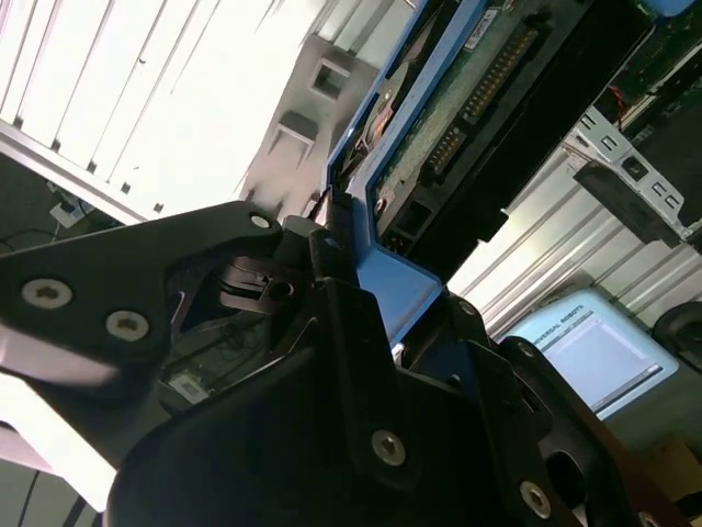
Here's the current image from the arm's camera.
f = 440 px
The surface at <304, 486> is at a depth of 62 mm.
When the blue rail at <378, 258> and the surface at <136, 48> are compared by camera distance, the farther is the surface at <136, 48>.
The additional distance from the camera to the surface at <55, 238>, beyond the surface at <268, 238>, is 1311 mm.
The estimated distance from the surface at <55, 238> to the blue rail at <378, 258> is 1627 mm.
Taking depth into account, the surface at <460, 131> and the surface at <664, 365> are 609 mm apart.
